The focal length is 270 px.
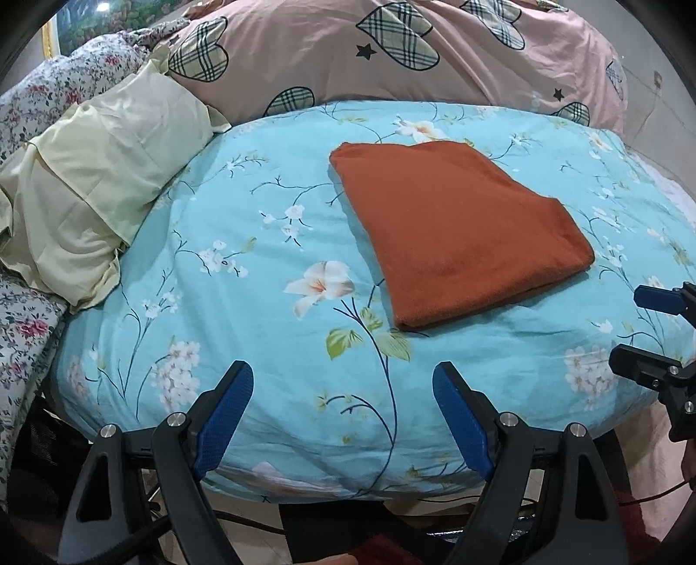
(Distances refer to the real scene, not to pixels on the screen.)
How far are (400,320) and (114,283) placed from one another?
0.397 m

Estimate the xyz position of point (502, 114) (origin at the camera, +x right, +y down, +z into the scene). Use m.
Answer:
(0.393, -0.437, 0.466)

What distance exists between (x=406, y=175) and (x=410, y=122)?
26.8 cm

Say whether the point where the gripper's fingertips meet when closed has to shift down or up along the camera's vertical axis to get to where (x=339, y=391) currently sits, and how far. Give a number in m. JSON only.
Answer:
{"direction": "down", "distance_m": 0.039}

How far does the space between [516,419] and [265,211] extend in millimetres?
358

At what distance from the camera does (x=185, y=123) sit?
44.2 cm

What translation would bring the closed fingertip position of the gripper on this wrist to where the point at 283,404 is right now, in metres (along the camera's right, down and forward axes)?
(-0.045, 0.050, 0.058)

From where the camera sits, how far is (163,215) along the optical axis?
1.235 feet

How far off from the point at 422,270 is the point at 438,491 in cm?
19.3

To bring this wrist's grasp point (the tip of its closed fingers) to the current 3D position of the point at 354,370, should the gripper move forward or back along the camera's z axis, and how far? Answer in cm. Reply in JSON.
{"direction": "forward", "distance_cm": 6.7}

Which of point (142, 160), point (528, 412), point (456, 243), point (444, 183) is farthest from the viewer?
point (142, 160)

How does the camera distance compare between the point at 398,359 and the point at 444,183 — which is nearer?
the point at 398,359

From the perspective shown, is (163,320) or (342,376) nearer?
(342,376)

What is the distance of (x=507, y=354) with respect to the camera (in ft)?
0.622

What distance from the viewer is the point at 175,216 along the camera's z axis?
0.351m

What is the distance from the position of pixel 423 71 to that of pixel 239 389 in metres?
0.700

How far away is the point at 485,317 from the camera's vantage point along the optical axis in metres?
0.210

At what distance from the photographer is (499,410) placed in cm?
16.8

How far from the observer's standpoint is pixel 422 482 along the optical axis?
0.556 ft

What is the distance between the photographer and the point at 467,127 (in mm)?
453

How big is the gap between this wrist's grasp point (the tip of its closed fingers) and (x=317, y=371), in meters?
0.077

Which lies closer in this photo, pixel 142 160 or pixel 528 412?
pixel 528 412

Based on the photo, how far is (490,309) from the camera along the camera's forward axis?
21.3 cm

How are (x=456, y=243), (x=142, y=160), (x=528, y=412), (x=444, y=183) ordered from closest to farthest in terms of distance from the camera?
(x=528, y=412) < (x=456, y=243) < (x=444, y=183) < (x=142, y=160)

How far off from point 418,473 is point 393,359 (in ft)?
0.320

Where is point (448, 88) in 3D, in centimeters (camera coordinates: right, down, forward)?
(25.9, -49.8, 47.9)

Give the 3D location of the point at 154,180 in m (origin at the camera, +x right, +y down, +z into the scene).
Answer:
(-0.360, -0.215, 0.389)
